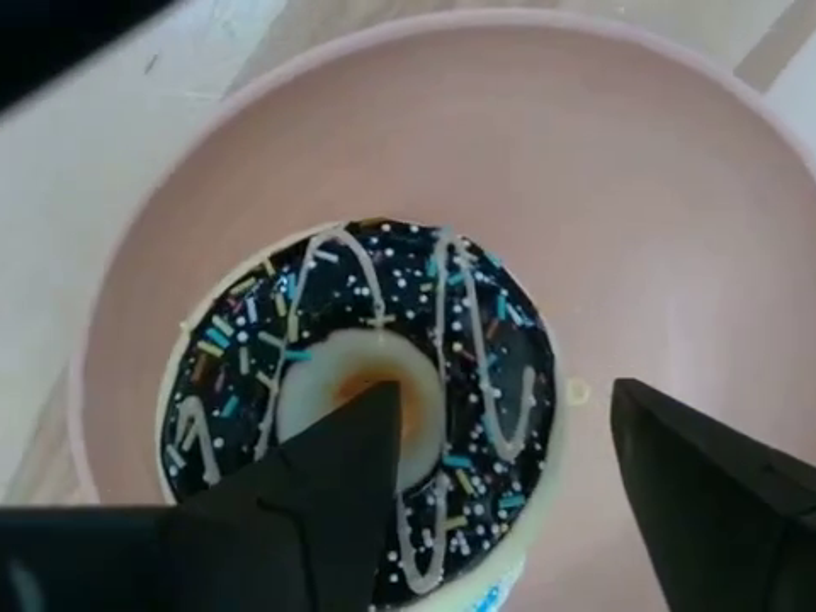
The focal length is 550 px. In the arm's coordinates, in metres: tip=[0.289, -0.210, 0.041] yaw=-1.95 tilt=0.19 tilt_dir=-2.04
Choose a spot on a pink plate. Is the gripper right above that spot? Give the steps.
Pink plate: at (730, 223)
Going straight down, the gripper lands at: (512, 407)
Gap right in the image ≈ 0.067 m
Gap up in the image ≈ 0.028 m
Image right, in the arm's axes = (cos(yaw), sin(yaw)) = (cos(-1.95), sin(-1.95)) = (-0.370, -0.929)
Image up, in the arm's axes = (-sin(yaw), cos(yaw)) = (0.929, -0.370)
Move = gap right · image right + gap up · image up = 0.067 · (-0.370, -0.929) + 0.028 · (0.929, -0.370) = (0.001, -0.073) m
New position = tip + move = (0.289, -0.210) + (0.001, -0.073) = (0.290, -0.283) m
Length of the move = √(0.001² + (-0.073)²) = 0.073 m
Lined up (within 0.02 m)? 0.073 ≥ 0.02, so no
